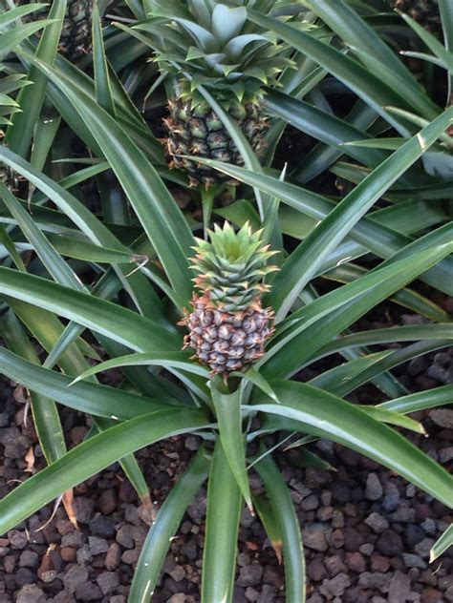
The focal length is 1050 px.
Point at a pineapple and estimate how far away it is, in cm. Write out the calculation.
Pixel: (229, 301)
Opposite edges: (224, 377), (229, 224)
Size in the image = sqrt((229 - 224)^2 + (377 - 224)^2) = 153 px
Real size ≈ 17.8 cm
Distance from the camera = focal length * real size / size in the image = 1050 * 17.8 / 153 = 122.2 cm
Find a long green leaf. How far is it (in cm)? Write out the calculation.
Pixel: (136, 185)
Opposite edges: (29, 57), (189, 296)
Size in the image = sqrt((189 - 29)^2 + (296 - 57)^2) = 288 px
Real size ≈ 37.8 cm
Distance from the camera = focal length * real size / size in the image = 1050 * 37.8 / 288 = 137.8 cm
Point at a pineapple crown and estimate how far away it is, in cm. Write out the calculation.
Pixel: (232, 267)
Opposite edges: (230, 311), (231, 226)
Size in the image = sqrt((231 - 230)^2 + (311 - 226)^2) = 85 px
Real size ≈ 9.7 cm
Distance from the camera = focal length * real size / size in the image = 1050 * 9.7 / 85 = 119.8 cm
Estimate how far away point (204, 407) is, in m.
1.410
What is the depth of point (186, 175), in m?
1.622
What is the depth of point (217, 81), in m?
1.505
